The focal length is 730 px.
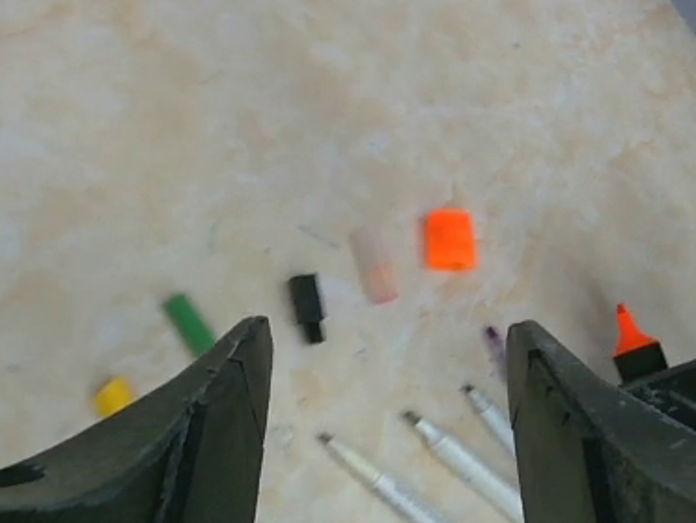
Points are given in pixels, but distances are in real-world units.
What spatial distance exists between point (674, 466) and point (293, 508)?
28.2cm

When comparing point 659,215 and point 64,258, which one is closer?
point 64,258

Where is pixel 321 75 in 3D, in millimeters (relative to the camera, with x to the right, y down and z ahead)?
(-14, -104, 408)

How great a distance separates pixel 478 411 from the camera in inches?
15.13

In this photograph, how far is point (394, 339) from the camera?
0.379 m

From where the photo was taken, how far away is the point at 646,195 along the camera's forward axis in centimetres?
48.2

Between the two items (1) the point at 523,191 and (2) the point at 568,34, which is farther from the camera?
(2) the point at 568,34

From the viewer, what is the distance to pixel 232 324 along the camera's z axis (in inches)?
13.76

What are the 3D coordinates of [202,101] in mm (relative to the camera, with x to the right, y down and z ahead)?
(-74, -82, 376)

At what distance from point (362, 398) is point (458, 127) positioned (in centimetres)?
17.4

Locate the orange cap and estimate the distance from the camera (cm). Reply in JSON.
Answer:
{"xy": [448, 238], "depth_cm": 39.8}

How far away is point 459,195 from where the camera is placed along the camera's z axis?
42.1cm

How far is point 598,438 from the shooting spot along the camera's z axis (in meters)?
0.086

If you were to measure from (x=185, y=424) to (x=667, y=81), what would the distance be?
524 millimetres

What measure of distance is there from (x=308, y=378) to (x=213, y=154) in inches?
4.78

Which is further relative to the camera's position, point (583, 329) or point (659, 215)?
point (659, 215)

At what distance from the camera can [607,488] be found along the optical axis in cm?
7.9

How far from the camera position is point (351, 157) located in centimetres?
40.0
